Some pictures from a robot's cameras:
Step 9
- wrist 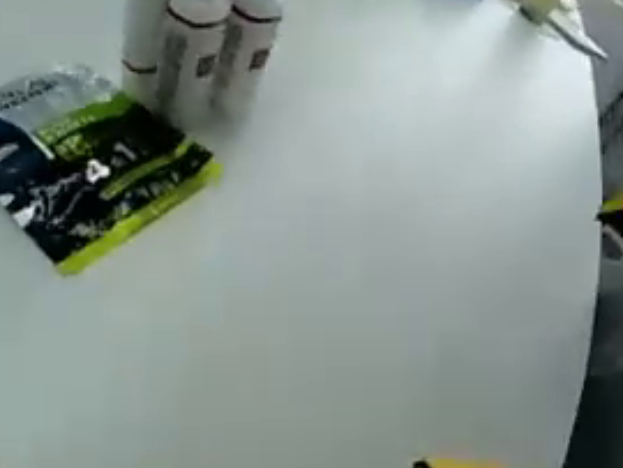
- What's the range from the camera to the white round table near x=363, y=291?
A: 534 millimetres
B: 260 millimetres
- B
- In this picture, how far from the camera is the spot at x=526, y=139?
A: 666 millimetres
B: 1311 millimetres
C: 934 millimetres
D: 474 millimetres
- D
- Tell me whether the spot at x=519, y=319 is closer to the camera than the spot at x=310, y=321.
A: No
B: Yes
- A
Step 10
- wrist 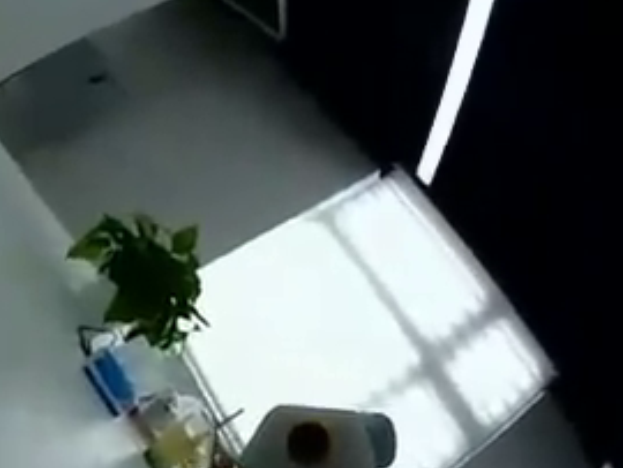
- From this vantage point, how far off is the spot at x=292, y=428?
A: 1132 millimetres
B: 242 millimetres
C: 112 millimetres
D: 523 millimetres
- B
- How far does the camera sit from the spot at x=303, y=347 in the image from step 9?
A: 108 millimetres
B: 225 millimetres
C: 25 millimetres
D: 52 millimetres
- B
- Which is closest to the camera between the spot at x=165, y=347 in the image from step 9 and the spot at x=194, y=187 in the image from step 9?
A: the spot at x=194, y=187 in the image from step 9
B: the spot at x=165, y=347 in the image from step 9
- B
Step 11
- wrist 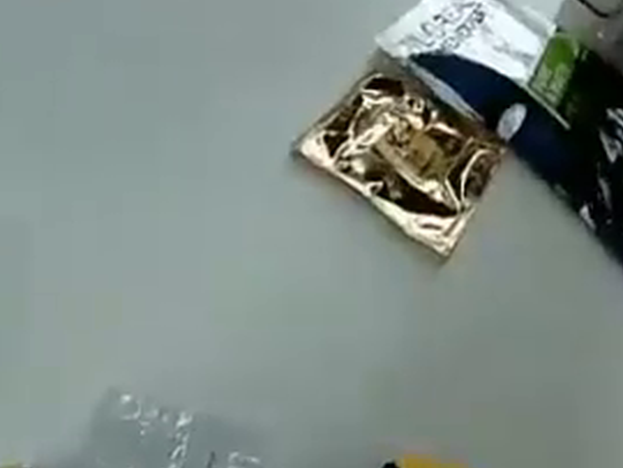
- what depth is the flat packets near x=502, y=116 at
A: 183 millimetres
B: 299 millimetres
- A
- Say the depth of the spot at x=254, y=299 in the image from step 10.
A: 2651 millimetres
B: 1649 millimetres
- A
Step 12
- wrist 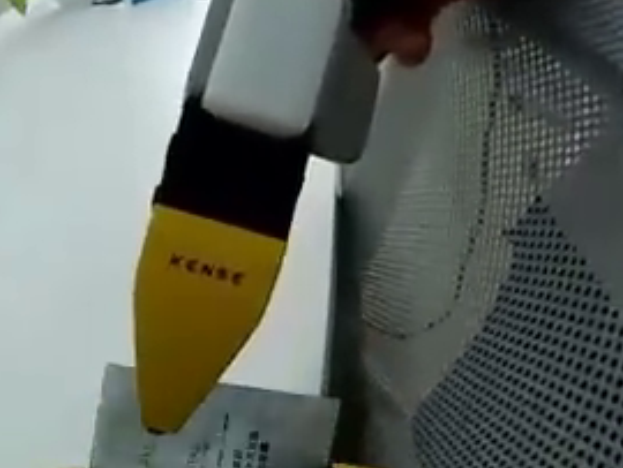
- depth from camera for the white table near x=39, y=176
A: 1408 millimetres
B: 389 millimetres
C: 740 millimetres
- B
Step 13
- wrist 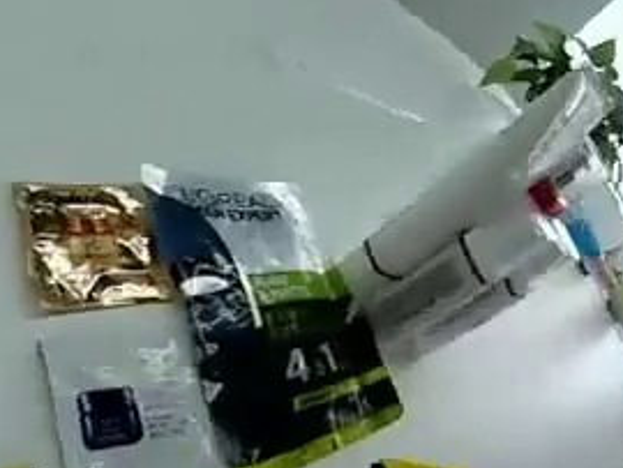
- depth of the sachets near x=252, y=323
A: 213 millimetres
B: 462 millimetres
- A
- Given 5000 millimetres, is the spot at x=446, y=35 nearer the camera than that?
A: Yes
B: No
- A
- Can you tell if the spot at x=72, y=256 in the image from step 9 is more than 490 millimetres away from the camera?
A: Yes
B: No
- B
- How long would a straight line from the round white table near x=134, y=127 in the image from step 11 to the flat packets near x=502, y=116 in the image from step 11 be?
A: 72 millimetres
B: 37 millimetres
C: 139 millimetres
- C
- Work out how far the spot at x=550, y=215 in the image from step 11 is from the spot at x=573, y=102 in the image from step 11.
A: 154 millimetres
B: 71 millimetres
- B
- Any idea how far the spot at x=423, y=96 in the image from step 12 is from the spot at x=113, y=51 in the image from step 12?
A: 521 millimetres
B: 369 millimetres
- A
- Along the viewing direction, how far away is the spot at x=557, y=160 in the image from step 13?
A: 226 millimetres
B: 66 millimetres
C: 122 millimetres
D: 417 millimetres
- A
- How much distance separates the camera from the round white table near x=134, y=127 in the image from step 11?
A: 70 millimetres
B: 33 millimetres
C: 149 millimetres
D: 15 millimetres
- C
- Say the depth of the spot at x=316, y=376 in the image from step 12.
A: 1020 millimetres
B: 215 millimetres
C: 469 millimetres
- B
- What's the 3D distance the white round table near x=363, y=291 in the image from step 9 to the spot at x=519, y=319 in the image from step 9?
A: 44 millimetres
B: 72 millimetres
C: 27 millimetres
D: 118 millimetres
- D
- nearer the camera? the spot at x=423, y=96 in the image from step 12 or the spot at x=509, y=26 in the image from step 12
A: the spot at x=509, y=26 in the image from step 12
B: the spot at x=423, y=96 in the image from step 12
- A
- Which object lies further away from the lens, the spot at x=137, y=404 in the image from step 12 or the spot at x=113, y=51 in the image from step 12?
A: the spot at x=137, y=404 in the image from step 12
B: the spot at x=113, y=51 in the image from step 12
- B
